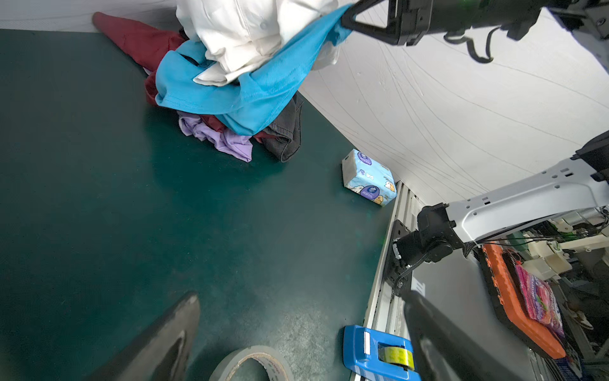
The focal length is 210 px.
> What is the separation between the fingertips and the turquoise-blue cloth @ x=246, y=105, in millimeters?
285 millimeters.
